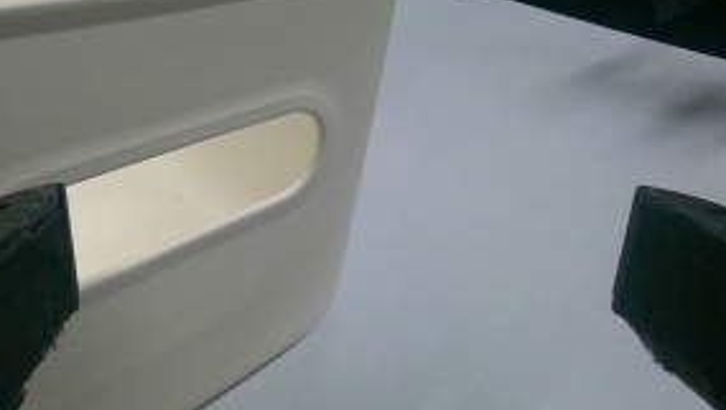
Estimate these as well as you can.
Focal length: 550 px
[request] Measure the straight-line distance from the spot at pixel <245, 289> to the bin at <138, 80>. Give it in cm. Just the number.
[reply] 8.3
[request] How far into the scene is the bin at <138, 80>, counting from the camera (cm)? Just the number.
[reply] 10.5
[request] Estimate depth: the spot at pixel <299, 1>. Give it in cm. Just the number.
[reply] 12.7
